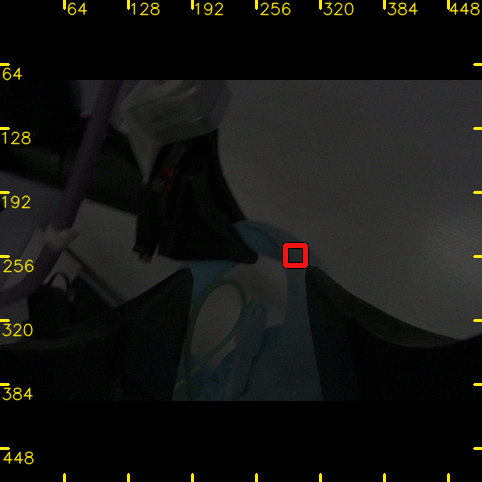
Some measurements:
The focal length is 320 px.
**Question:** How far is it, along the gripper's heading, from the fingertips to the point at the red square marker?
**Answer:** Approx. 0.035 metres.

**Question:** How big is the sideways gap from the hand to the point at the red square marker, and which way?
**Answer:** Right: 0.028 metres.

